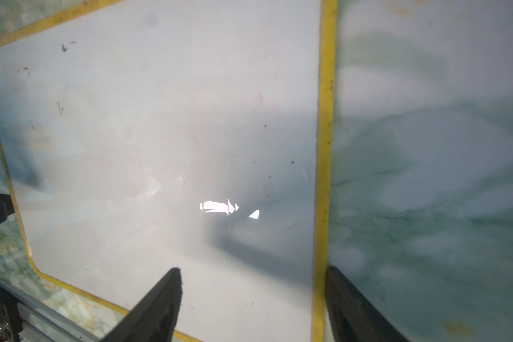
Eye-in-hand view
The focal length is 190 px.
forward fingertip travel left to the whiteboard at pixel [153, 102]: 2 in.
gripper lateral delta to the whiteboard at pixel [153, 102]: Left by 2 in.
